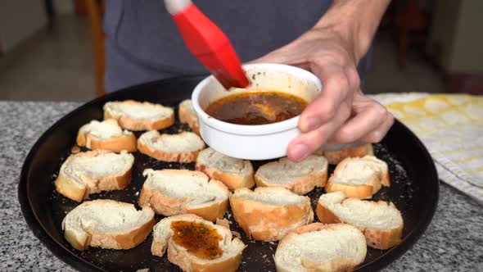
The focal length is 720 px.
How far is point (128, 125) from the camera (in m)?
0.672
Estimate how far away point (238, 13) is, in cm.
72.2
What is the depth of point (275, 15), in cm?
72.8
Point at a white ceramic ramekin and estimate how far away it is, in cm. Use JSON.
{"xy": [254, 133], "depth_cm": 52.6}
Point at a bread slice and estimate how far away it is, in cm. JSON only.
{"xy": [107, 224], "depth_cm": 54.0}
